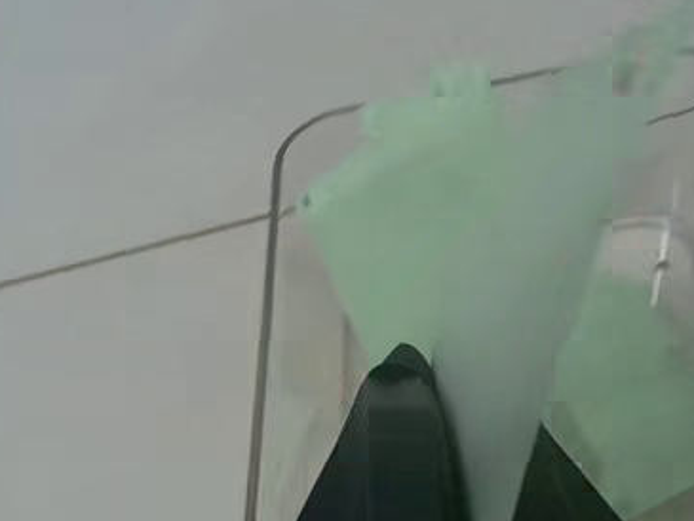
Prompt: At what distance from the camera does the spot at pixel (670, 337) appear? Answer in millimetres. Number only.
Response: 191

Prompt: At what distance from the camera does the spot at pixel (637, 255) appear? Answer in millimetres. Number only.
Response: 207

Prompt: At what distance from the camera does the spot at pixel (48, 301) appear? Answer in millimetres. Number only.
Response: 266

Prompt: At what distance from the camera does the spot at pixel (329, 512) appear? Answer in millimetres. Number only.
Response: 67

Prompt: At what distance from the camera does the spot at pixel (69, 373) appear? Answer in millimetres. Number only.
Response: 244

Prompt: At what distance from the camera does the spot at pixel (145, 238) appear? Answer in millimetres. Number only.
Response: 269

